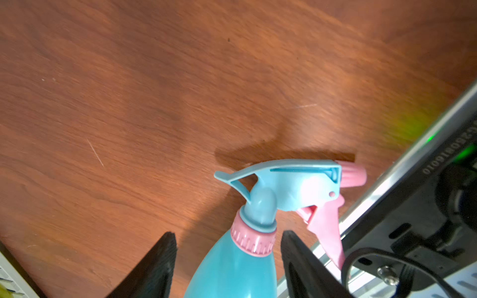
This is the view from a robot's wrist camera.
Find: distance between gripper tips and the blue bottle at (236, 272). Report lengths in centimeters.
approximately 2.8 cm

